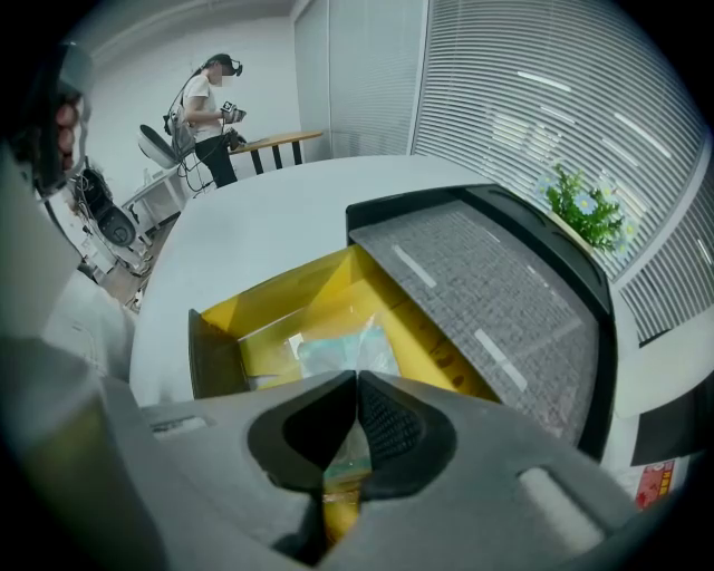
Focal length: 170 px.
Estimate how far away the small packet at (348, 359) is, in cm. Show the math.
Actual size ≈ 6.6 cm
Edge pixels: (304, 376), (390, 343)
Apparent size = sqrt((390 - 304)^2 + (376 - 343)^2) = 92 px
Depth = focal length * actual size / apparent size = 170 * 6.6 / 92 = 12.2 cm
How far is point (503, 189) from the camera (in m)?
0.181
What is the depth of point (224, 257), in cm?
18.8
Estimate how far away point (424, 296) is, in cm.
8.5
